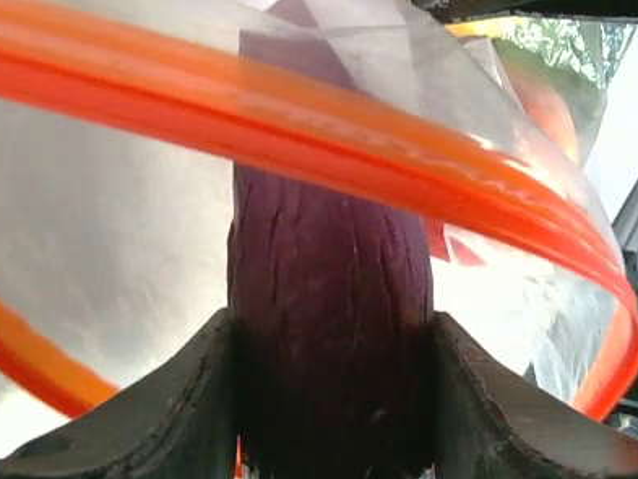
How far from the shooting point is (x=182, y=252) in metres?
0.17

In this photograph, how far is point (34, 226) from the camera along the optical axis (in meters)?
0.14

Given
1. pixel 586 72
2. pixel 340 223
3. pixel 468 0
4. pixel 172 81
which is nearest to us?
pixel 172 81

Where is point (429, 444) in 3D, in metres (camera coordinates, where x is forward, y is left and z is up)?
(0.124, -0.022, -0.041)

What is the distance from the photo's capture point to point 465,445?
0.10m

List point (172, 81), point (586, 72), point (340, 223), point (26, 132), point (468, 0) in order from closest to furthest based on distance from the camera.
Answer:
point (172, 81)
point (340, 223)
point (26, 132)
point (468, 0)
point (586, 72)

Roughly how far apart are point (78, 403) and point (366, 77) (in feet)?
0.32

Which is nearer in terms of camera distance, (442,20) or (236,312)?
(236,312)

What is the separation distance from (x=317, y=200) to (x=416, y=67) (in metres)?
0.03

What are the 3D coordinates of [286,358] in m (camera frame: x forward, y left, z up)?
(0.117, 0.006, -0.022)

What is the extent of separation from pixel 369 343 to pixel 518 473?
49 millimetres

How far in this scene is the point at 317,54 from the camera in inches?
4.85

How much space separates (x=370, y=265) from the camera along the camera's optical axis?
0.12 meters

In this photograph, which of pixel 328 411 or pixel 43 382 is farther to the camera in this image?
pixel 43 382

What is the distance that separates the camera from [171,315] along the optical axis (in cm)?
17.4

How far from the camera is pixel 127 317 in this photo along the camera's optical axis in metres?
0.16

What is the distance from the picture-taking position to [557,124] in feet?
0.69

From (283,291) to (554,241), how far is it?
0.163 feet

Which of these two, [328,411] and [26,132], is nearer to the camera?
[328,411]

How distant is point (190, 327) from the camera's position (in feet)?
0.59

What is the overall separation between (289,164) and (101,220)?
78 mm

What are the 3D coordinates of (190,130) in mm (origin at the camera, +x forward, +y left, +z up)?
(90, 18, 15)
